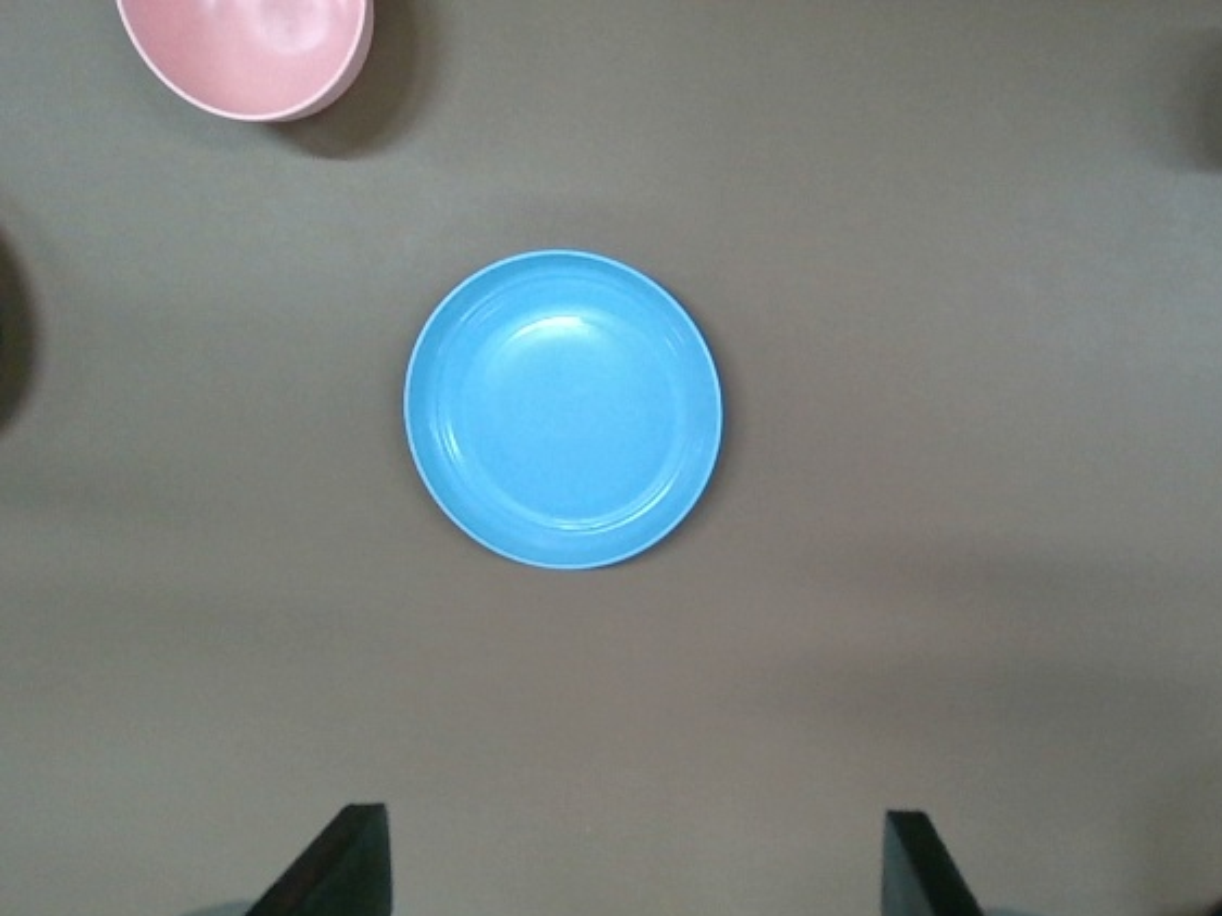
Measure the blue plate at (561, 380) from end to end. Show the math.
True size ≈ 20.1 cm
Opposite edges: (404, 410), (721, 410)
Size in pixels = 721 - 404 = 317 px
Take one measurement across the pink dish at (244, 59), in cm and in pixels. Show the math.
True size ≈ 12.0 cm
Opposite edges: (146, 60), (363, 60)
Size in pixels = 363 - 146 = 217 px
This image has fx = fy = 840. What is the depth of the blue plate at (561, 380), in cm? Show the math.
Depth = focal length · true size / size in pixels = 840 · 20.1 / 317 = 53.3 cm
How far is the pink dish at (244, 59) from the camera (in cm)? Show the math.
Depth = focal length · true size / size in pixels = 840 · 12.0 / 217 = 46.5 cm
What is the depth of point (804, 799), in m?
0.604
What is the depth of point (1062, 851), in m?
0.611
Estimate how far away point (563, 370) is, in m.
0.537
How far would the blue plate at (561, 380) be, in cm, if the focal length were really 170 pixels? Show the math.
Depth = focal length · true size / size in pixels = 170 · 20.1 / 317 = 10.8 cm
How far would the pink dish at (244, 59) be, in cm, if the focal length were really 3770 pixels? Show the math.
Depth = focal length · true size / size in pixels = 3770 · 12.0 / 217 = 208.5 cm
